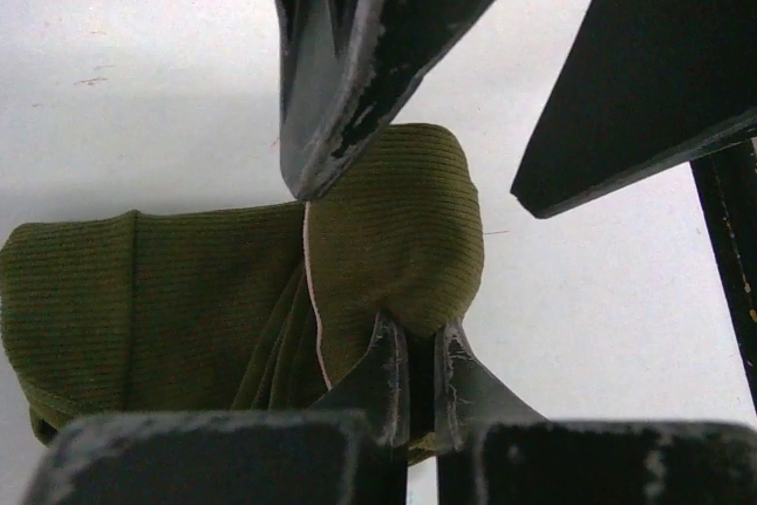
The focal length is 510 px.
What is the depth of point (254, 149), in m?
0.176
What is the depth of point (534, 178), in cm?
12.9
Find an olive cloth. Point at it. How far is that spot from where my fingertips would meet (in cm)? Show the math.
Where the fingertips would meet: at (428, 329), depth ≈ 14.9 cm
Olive cloth: at (200, 311), depth ≈ 15.2 cm
Ahead = object depth - fingertip depth = 15.2 - 14.9 = 0.3 cm
Right of the fingertips ≈ -6.9 cm
Down from the fingertips ≈ -0.5 cm
Distance = sqrt(ahead^2 + right^2 + down^2) = sqrt(0.3^2 + (-6.9)^2 + (-0.5)^2) = 6.9 cm
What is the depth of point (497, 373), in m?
0.181
